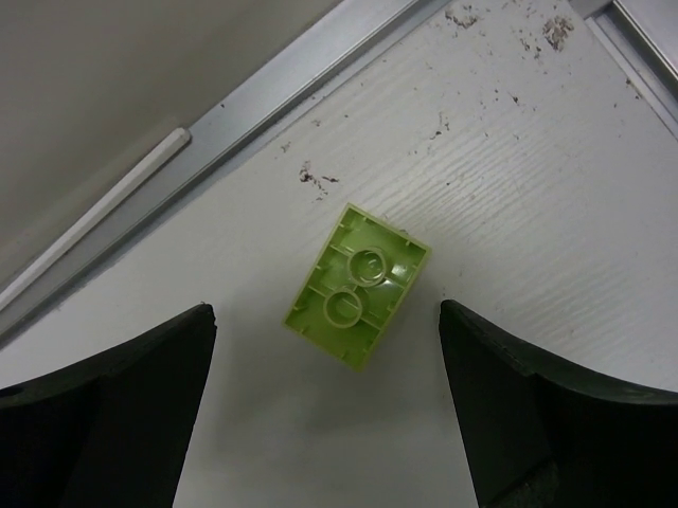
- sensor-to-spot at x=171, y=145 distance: 18 centimetres.
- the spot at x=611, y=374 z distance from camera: 15 centimetres.
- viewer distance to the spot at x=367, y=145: 16 centimetres.
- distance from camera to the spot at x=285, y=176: 17 centimetres.
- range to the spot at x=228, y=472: 17 centimetres.
